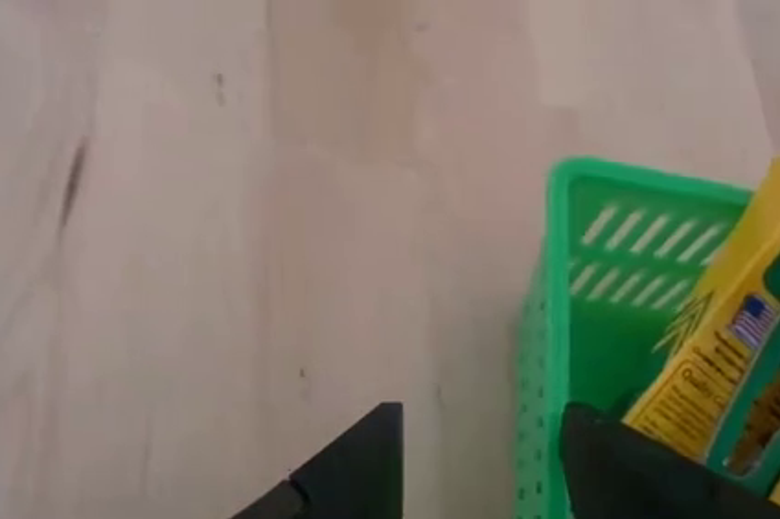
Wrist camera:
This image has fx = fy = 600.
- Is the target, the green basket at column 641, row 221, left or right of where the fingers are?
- Looks like right.
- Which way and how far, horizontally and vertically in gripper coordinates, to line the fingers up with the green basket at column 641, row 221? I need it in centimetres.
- Move 3.8 centimetres right and 2.9 centimetres up.
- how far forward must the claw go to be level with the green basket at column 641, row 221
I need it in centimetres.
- Around 4.7 centimetres to go.
